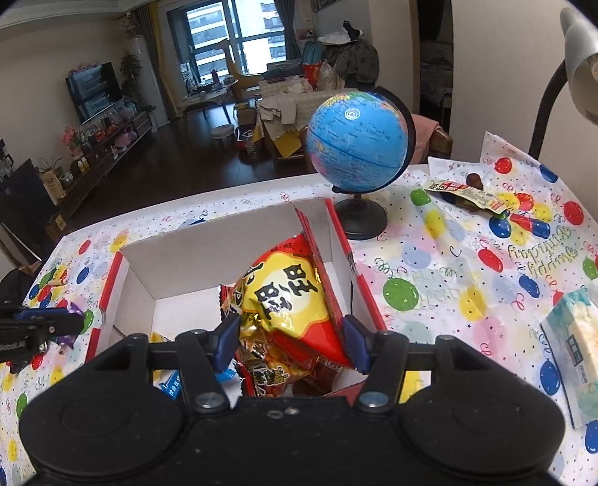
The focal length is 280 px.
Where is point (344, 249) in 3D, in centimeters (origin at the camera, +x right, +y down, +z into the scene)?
(4.8, -0.6, 26.3)

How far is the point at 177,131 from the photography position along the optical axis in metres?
3.540

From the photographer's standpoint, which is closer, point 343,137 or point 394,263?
point 343,137

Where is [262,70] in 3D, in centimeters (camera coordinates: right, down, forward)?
(-52.0, -310.3, 395.1)

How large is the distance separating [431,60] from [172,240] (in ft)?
16.373

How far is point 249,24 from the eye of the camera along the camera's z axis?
11.045 feet

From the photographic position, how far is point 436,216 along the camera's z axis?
0.389 meters

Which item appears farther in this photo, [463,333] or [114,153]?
[114,153]

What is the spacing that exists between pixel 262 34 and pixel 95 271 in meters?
4.766

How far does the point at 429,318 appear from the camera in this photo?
0.301 meters

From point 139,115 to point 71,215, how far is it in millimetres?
2170

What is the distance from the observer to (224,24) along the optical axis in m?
3.342

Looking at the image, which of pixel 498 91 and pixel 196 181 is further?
pixel 196 181

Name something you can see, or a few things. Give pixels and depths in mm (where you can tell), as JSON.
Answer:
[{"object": "brown snack packet", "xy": [467, 193], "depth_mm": 409}, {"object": "globe", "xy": [357, 146], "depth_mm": 296}, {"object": "lamp", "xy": [576, 75]}, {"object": "tissue pack", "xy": [576, 351]}, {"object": "balloon tablecloth", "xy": [449, 269], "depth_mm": 341}]

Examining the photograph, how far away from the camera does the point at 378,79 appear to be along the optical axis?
5.333ft

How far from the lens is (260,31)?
3478 mm

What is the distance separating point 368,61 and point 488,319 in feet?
6.155

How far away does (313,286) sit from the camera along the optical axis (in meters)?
0.141
